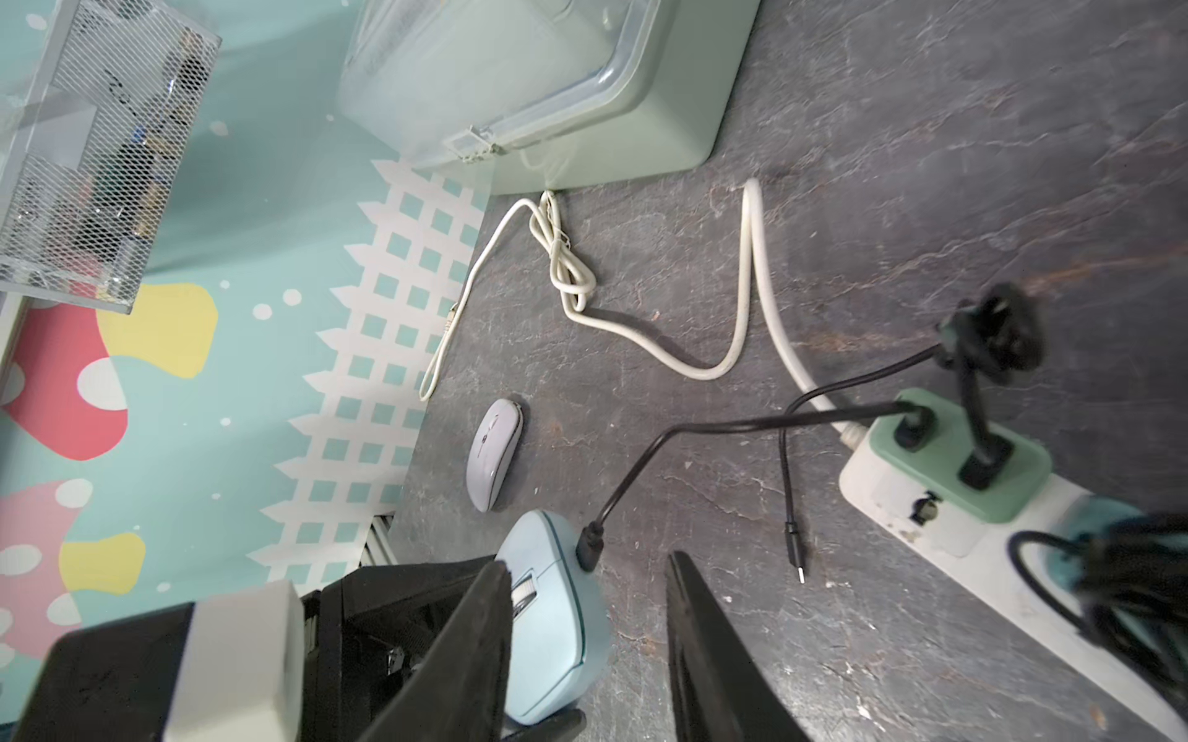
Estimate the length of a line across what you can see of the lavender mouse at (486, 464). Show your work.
Real size ≈ 11.2 cm
Endpoints: (472, 502), (512, 400)
Size in the image = √((512 − 472)² + (502 − 400)²) = 110 px
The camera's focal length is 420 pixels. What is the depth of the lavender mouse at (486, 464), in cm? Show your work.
Distance from the camera = focal length × real size ÷ size in the image = 420 × 11.2 ÷ 110 = 42.8 cm
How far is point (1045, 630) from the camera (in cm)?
14.2
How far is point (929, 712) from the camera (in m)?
0.175
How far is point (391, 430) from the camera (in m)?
0.667
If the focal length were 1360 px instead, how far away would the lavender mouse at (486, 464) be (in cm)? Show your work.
Distance from the camera = focal length × real size ÷ size in the image = 1360 × 11.2 ÷ 110 = 138.5 cm
